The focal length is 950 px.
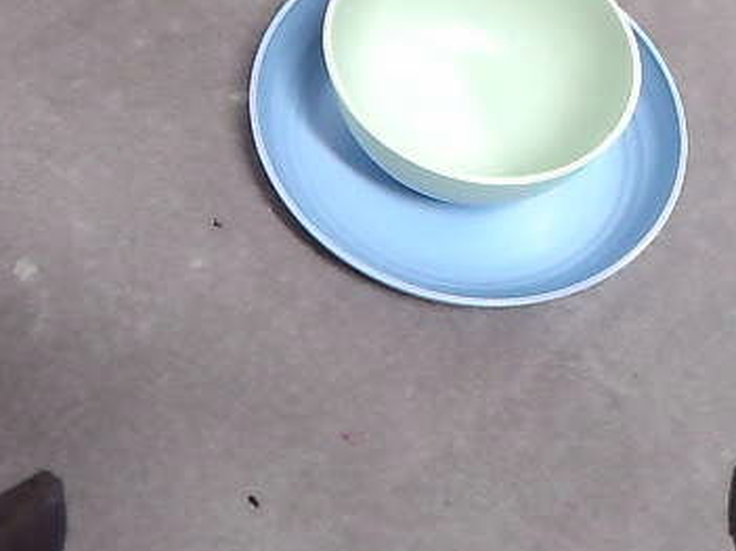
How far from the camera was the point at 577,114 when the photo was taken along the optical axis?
42.9 cm

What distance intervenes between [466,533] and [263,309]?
4.89 inches

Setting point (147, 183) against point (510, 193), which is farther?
point (147, 183)

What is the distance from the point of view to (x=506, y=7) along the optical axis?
44.9cm

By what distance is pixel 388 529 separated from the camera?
0.368 m

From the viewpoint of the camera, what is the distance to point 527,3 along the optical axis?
0.444m

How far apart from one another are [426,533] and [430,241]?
0.126 meters

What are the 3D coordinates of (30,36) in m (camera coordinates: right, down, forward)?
(-0.159, -0.113, 0.455)

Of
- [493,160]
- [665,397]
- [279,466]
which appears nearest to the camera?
[279,466]

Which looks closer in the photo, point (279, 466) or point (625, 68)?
point (279, 466)

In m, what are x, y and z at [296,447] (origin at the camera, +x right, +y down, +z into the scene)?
(-0.028, 0.068, 0.379)

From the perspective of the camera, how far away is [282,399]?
38.7cm

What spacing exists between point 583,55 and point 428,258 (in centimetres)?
12.1

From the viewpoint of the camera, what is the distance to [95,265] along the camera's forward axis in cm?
40.5

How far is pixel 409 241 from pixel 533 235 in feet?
0.187

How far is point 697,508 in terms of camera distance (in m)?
0.384

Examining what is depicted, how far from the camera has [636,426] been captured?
39.7cm

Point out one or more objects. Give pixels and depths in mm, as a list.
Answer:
- bowl (483,65): 463 mm
- plate (407,233): 422 mm
